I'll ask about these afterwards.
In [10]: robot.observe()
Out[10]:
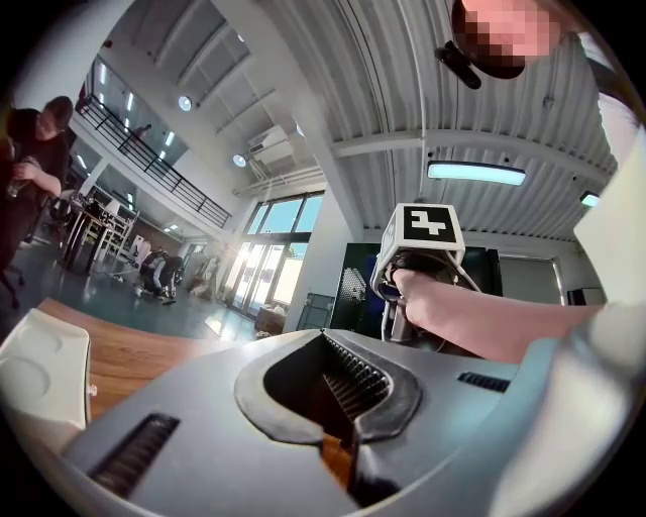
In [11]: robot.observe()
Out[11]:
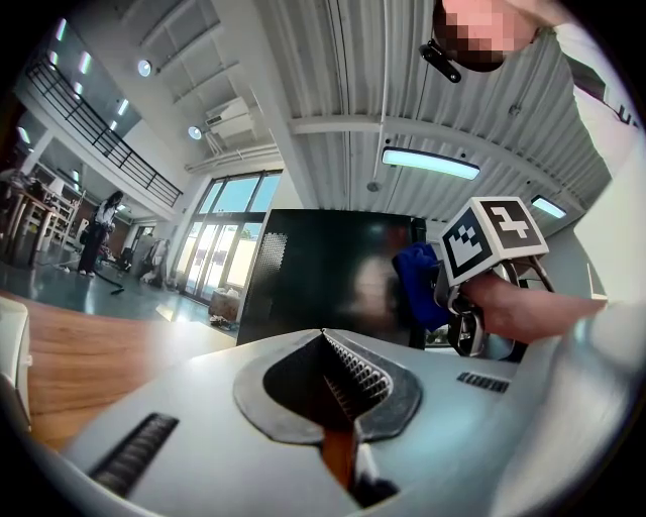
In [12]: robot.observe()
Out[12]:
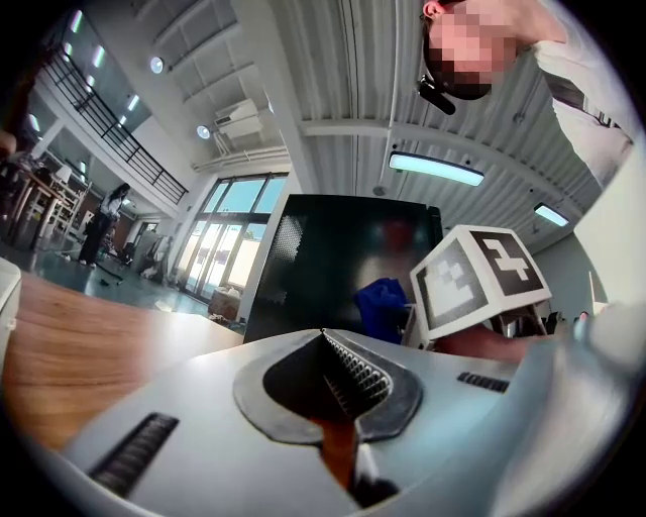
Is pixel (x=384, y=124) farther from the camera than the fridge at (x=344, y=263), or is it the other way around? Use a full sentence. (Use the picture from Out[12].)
Depth comparison of pixel (x=384, y=124) and the fridge at (x=344, y=263): the farther is pixel (x=384, y=124).
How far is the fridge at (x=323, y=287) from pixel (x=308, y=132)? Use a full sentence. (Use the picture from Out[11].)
Going straight from the fridge at (x=323, y=287) to pixel (x=308, y=132) covers 1.84 m.
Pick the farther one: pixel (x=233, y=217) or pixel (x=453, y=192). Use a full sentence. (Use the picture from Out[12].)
Between pixel (x=233, y=217) and pixel (x=453, y=192), the greater distance from the camera belongs to pixel (x=233, y=217).
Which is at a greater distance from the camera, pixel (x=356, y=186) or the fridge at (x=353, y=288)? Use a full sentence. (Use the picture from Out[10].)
Given pixel (x=356, y=186) and the fridge at (x=353, y=288), the farther one from the lens is pixel (x=356, y=186).
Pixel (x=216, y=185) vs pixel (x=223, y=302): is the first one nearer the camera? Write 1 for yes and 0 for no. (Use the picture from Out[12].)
0
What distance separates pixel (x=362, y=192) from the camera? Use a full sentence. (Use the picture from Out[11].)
From where the picture was taken, pixel (x=362, y=192) is about 2.54 m away.
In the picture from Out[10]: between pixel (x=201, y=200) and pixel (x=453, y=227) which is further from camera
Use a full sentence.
Measured from the camera, the farther of pixel (x=201, y=200) and pixel (x=453, y=227) is pixel (x=201, y=200).
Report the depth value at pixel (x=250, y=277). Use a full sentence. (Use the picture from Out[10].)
The distance between the lens and pixel (x=250, y=277) is 4.59 m.
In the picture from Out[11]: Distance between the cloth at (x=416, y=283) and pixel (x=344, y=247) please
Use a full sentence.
The segment joining the cloth at (x=416, y=283) and pixel (x=344, y=247) has a length of 0.16 m.
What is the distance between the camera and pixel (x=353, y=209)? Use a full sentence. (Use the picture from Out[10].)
Looking through the camera, pixel (x=353, y=209) is about 2.51 m away.
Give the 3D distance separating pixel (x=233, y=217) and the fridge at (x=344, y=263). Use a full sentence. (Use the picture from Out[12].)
The distance separating pixel (x=233, y=217) and the fridge at (x=344, y=263) is roughly 4.95 m.
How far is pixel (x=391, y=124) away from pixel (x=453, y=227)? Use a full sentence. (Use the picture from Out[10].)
Going straight from pixel (x=391, y=124) to pixel (x=453, y=227) covers 1.88 m.
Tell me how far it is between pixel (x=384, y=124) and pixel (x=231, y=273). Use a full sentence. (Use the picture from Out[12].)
Between pixel (x=384, y=124) and pixel (x=231, y=273), the distance is 4.17 m.
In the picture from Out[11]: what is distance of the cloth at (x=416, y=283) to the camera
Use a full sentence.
The depth of the cloth at (x=416, y=283) is 0.25 m.
